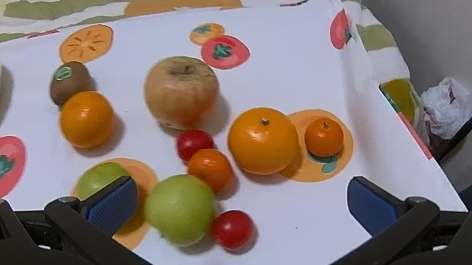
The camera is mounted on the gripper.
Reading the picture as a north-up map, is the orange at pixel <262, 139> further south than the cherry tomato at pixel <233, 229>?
no
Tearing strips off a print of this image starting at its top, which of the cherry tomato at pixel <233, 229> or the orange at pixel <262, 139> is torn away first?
the orange
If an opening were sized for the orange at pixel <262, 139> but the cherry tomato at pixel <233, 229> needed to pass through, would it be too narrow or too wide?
too wide
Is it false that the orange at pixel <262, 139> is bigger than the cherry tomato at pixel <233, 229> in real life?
no
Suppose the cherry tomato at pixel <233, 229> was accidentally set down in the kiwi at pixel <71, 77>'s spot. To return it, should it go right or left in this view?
right
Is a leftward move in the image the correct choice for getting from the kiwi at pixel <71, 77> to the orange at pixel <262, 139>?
no
